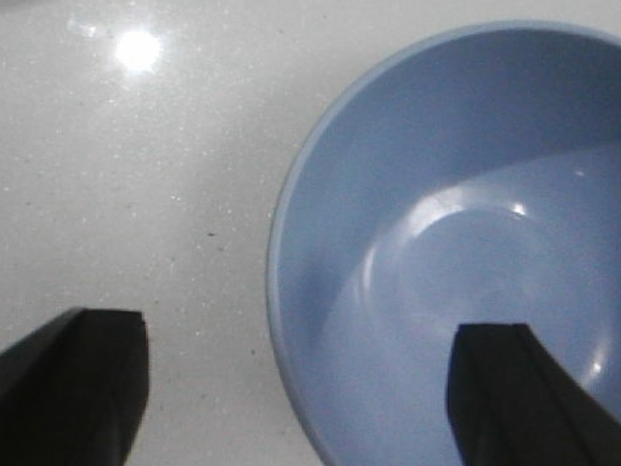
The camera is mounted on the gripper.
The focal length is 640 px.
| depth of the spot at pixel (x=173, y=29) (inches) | 9.1 |
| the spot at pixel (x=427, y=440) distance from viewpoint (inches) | 7.6 |
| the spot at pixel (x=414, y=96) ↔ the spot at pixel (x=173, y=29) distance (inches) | 3.8 |
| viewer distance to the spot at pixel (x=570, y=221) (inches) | 8.4 |
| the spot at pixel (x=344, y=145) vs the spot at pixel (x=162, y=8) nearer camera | spot at pixel (x=344, y=145) |
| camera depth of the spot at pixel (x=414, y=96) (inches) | 7.3 |
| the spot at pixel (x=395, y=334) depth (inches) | 8.4 |
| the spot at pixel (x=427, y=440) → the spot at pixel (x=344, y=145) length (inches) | 3.6 |
